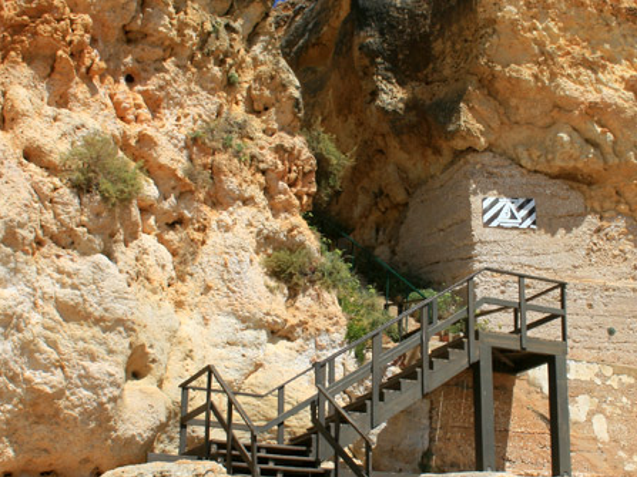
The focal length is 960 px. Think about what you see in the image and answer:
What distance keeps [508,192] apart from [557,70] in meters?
2.09

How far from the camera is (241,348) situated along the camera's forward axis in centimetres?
1109

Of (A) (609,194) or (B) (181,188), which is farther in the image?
(A) (609,194)

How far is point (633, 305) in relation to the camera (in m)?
14.2

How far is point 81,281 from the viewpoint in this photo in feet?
31.5

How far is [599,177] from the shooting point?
48.6 feet

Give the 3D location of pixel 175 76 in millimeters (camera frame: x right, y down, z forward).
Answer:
(-1781, -2040, 12221)

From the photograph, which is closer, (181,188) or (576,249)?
(181,188)

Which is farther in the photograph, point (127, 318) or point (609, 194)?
point (609, 194)

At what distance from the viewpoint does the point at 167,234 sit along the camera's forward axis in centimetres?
1112

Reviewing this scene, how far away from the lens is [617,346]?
13.9 metres

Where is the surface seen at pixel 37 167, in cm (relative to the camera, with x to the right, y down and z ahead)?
(-284, -72, 998)

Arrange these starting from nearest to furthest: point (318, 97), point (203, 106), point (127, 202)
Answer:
1. point (127, 202)
2. point (203, 106)
3. point (318, 97)

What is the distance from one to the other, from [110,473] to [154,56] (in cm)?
591

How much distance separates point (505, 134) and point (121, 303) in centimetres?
742

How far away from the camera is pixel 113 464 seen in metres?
9.35

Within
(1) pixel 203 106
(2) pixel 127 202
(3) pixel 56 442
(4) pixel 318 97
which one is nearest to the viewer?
(3) pixel 56 442

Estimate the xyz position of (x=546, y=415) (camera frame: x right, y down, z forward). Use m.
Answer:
(3.07, 2.38, 12.74)

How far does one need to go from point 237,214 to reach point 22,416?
4225mm

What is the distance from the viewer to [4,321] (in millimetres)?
8733

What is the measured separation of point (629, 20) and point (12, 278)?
10.7m

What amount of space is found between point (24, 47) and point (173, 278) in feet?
9.70

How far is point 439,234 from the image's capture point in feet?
49.7
